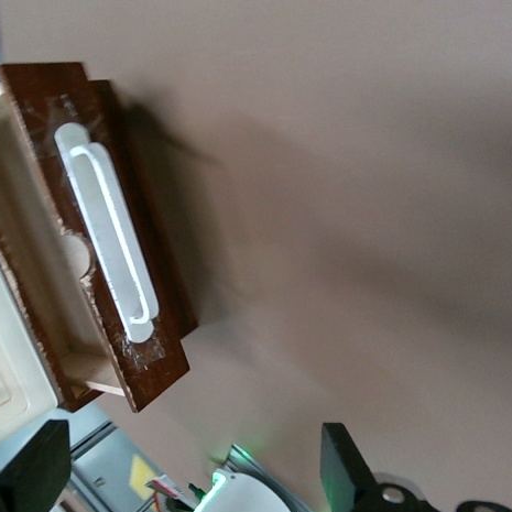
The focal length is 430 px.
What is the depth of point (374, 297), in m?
0.426
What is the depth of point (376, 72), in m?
0.340
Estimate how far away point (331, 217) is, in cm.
41.9
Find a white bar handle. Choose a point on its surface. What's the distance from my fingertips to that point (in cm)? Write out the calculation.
Where the fingertips would meet: pixel (191, 407), depth ~ 16.3 cm
White bar handle: pixel (112, 244), depth ~ 39.2 cm
Forward = object depth - fingertip depth = 39.2 - 16.3 = 22.9 cm
Right of the fingertips ~ -8.9 cm
Down from the fingertips ~ -7.6 cm
Total distance = sqrt(forward**2 + right**2 + down**2) = sqrt(22.9**2 + (-8.9)**2 + (-7.6)**2) = 25.7 cm
